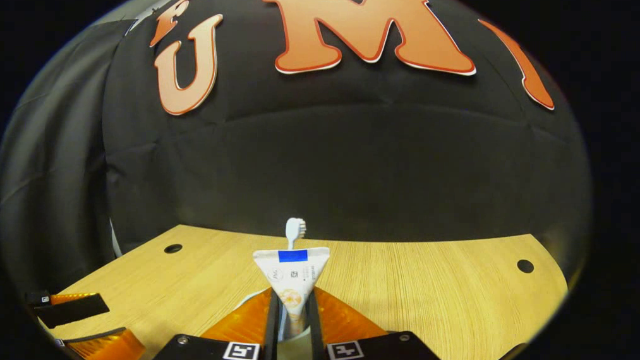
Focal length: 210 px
**Question:** Give the depth of the point at x=158, y=187 relative to the camera.
**Answer:** It's about 530 millimetres away.

**Question:** Please report the distance between the lens and the toothpaste @ x=292, y=283.
**Answer:** Roughly 117 millimetres from the viewpoint.

**Question:** Nearer to camera: the point at x=182, y=151, or the point at x=373, y=167?
**Answer:** Looks like the point at x=373, y=167.

**Question:** Is it the case that the point at x=421, y=212 is closer to the camera than the point at x=225, y=327? Reply YES or NO.
**Answer:** NO.

